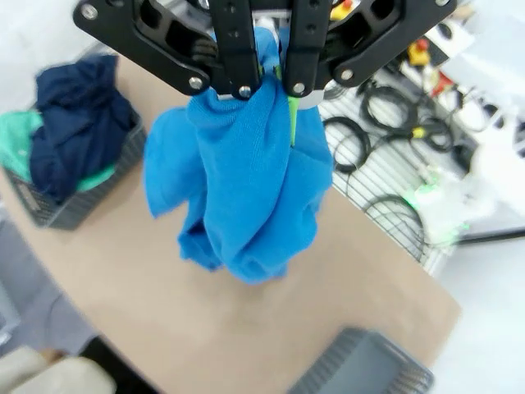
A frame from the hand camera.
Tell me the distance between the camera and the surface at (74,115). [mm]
About 428 mm
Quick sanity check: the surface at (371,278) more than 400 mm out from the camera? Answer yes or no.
Yes
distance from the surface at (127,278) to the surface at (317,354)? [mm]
About 434 mm
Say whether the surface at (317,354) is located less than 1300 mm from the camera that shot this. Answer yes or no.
Yes
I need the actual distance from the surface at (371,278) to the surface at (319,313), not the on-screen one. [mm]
About 143 mm
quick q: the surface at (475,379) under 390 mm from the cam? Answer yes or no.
No
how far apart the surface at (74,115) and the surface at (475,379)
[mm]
About 1224 mm
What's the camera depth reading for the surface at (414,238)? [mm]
About 794 mm
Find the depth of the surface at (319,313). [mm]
About 594 mm
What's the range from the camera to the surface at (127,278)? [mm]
About 565 mm
